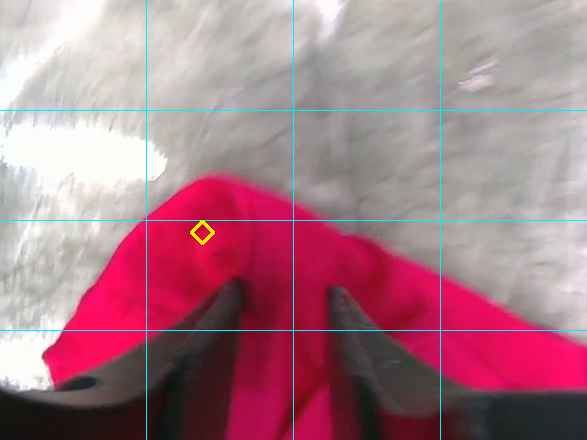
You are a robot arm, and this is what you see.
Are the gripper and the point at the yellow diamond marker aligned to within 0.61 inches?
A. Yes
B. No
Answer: B.
